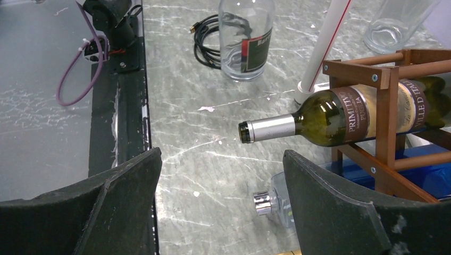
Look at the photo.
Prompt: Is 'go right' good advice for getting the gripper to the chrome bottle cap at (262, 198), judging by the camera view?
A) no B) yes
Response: B)

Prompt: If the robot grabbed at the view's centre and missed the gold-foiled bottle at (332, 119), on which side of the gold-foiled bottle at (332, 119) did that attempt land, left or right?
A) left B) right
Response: A)

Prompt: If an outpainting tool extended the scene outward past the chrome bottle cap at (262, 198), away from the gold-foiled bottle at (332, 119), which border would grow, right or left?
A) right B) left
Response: B)

